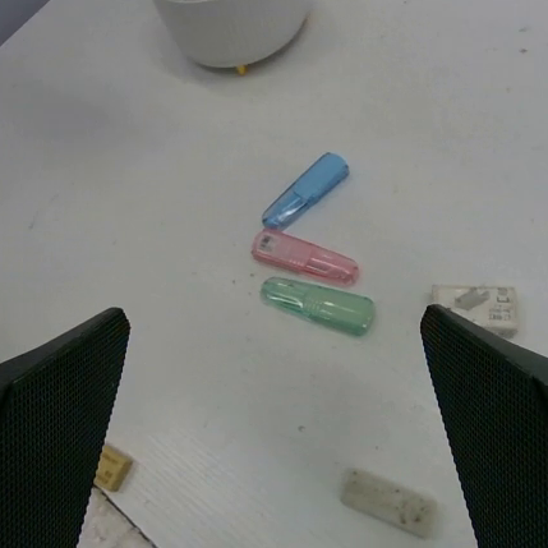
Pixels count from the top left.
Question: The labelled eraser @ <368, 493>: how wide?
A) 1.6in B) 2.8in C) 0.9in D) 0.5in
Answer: C

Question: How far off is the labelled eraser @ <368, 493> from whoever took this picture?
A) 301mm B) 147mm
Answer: A

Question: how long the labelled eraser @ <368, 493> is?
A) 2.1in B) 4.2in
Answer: A

